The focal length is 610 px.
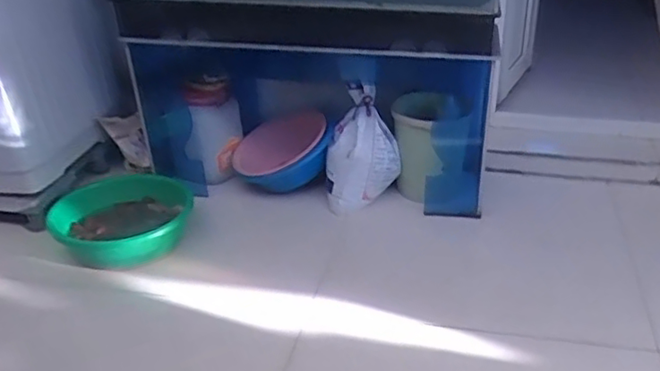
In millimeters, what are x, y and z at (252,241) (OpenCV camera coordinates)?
(-213, 156, 1718)

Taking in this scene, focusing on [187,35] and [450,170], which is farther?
[450,170]

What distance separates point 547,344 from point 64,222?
4.042ft

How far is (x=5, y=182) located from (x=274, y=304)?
2.620 feet

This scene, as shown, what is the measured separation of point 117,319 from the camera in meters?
1.446

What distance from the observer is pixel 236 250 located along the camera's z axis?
5.567 ft

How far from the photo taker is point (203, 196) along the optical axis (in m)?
1.930

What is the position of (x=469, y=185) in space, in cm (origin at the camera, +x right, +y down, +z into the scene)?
(44.6, 0.1, 192.5)

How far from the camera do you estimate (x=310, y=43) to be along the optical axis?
1605mm

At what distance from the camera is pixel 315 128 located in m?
2.147

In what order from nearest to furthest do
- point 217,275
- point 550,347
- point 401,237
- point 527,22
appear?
point 550,347, point 217,275, point 401,237, point 527,22

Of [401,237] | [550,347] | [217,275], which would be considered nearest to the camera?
[550,347]

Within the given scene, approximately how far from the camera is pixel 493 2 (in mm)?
1567

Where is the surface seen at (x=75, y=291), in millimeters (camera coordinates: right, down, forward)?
(-592, 250, 1489)

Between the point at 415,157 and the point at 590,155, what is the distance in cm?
73.2

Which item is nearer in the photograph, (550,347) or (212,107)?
(550,347)

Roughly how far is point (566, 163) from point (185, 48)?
4.183 feet

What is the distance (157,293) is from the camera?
151.6cm

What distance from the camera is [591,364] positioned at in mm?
1245

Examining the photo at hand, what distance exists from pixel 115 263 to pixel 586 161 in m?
1.505

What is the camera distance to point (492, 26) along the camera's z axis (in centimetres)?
157.9

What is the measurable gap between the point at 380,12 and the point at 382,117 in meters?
0.348

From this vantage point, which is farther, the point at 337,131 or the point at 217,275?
the point at 337,131
